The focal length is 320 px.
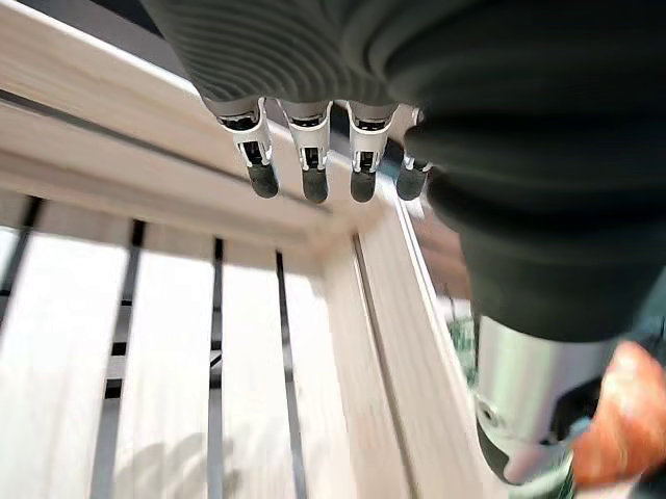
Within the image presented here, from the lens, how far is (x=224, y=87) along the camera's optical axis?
0.086 metres

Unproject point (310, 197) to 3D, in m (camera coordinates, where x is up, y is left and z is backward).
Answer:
(0.041, 0.016, -0.183)

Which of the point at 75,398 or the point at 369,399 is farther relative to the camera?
the point at 369,399

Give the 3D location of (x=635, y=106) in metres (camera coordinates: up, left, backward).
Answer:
(0.020, -0.036, -0.040)

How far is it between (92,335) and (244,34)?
0.259 m

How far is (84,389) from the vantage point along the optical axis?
0.228m

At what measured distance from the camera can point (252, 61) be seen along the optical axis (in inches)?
2.80

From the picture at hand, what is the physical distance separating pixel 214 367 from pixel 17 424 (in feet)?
0.412

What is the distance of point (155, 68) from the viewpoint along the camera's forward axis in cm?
21.6

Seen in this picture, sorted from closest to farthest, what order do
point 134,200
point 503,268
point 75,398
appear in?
point 503,268 < point 75,398 < point 134,200

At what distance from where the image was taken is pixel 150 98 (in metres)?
0.229

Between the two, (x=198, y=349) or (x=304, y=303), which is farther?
(x=304, y=303)

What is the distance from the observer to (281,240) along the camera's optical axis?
1.244ft

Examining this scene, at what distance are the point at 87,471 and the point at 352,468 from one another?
21.6cm

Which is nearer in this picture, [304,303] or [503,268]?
[503,268]

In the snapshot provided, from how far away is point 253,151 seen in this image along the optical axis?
15.0cm

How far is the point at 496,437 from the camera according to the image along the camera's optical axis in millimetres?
90

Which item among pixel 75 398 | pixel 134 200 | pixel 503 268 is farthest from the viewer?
pixel 134 200

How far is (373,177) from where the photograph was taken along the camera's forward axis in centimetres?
17.0

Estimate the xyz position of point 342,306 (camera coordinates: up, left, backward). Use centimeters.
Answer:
(-4.2, -0.4, -37.6)

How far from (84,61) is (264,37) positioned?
0.717 ft

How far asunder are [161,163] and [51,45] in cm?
10.0

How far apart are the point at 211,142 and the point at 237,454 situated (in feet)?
0.848
